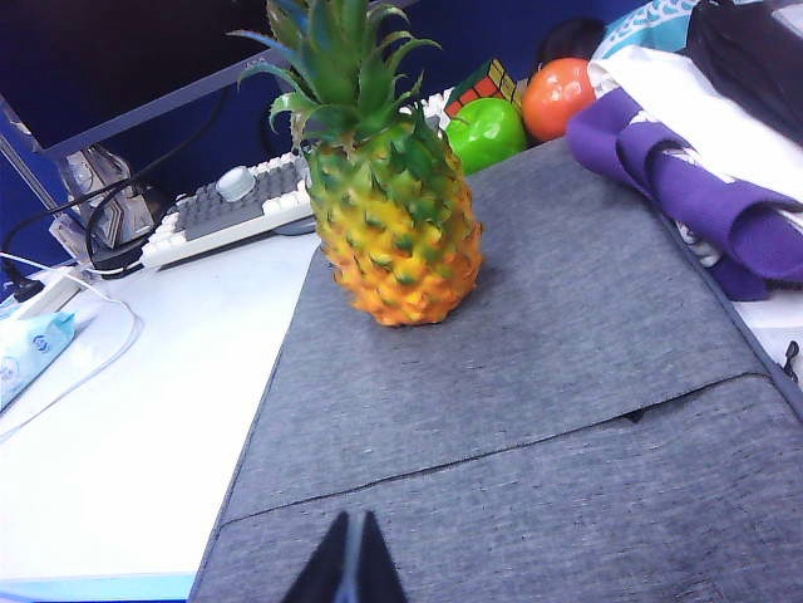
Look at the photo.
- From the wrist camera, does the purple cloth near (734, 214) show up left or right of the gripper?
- Right
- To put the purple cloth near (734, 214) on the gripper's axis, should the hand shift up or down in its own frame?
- Down
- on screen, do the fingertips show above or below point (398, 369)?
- Below
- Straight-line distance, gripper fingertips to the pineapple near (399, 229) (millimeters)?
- 239 millimeters
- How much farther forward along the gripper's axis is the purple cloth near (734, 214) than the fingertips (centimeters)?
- 19.6 centimeters
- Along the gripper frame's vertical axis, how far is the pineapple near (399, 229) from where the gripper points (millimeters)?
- Down: 53 millimeters
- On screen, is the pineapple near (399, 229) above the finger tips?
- Yes
